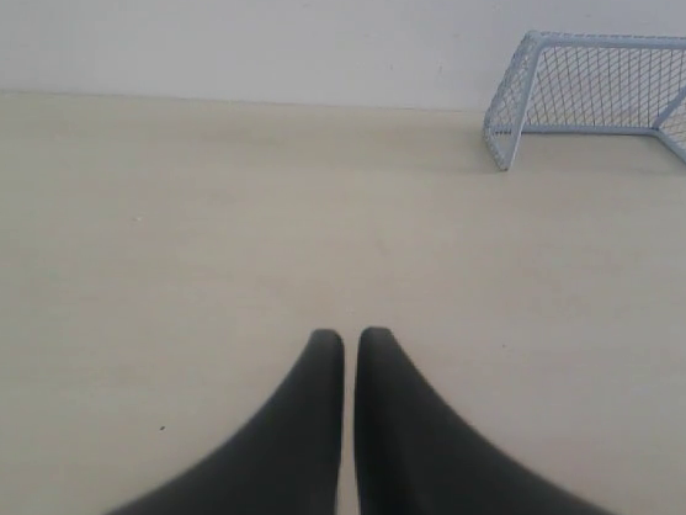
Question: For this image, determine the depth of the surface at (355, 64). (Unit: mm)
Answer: 654 mm

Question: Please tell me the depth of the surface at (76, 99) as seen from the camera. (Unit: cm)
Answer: 65.4 cm

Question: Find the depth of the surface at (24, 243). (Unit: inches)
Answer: 17.3 in

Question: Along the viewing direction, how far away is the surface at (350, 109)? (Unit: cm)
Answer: 67.2 cm

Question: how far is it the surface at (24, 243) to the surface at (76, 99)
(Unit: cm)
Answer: 27.2 cm

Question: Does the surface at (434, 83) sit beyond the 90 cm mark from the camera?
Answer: no

